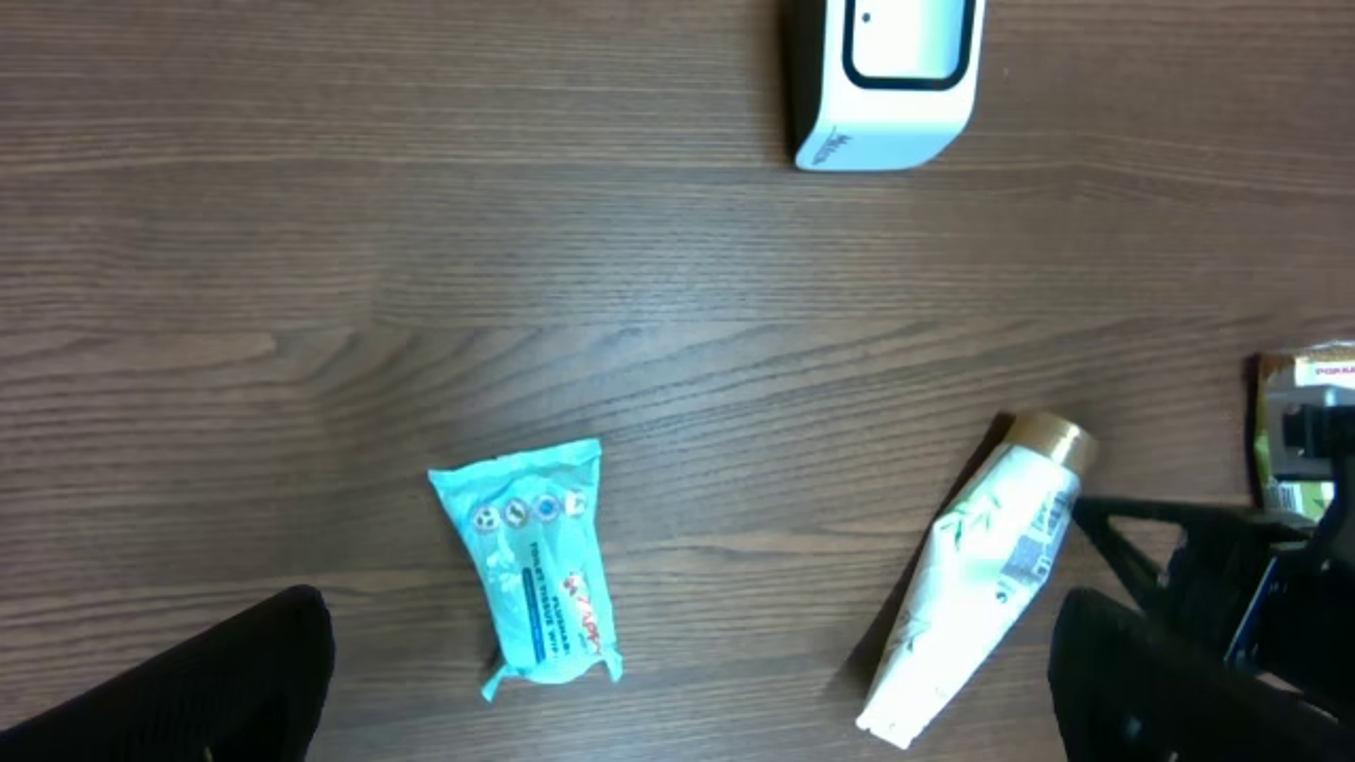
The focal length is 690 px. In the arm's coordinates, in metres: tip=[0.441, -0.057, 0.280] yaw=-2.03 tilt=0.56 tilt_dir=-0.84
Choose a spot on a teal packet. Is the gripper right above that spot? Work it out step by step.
Teal packet: at (519, 498)
Where the gripper would land: (561, 477)
Gap right in the image ≈ -0.021 m
Gap up in the image ≈ -0.010 m
Image right, in the arm's axes = (cos(yaw), sin(yaw)) = (cos(-2.03), sin(-2.03)) = (-0.443, -0.896)
Image up, in the arm's axes = (-sin(yaw), cos(yaw)) = (0.896, -0.443)
Move = gap right · image right + gap up · image up = -0.021 · (-0.443, -0.896) + (-0.010) · (0.896, -0.443) = (0.000, 0.023) m
Target = tip + move = (0.441, -0.057) + (0.000, 0.023) = (0.441, -0.034) m
Length of the move = √(0.000² + 0.023²) = 0.023 m
Lined up (within 0.02 m)? 0.023 ≥ 0.02, so no
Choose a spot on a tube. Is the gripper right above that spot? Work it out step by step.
Tube: at (996, 538)
Where the gripper would land: (561, 477)
Gap right in the image ≈ 0.243 m
Gap up in the image ≈ -0.036 m
Image right, in the arm's axes = (cos(yaw), sin(yaw)) = (cos(-2.03), sin(-2.03)) = (-0.443, -0.896)
Image up, in the arm's axes = (-sin(yaw), cos(yaw)) = (0.896, -0.443)
Move = gap right · image right + gap up · image up = 0.243 · (-0.443, -0.896) + (-0.036) · (0.896, -0.443) = (-0.140, -0.202) m
Target = tip + move = (0.441, -0.057) + (-0.140, -0.202) = (0.301, -0.259) m
Length of the move = √((-0.140)² + (-0.202)²) = 0.246 m
Lined up (within 0.02 m)? 0.246 ≥ 0.02, so no
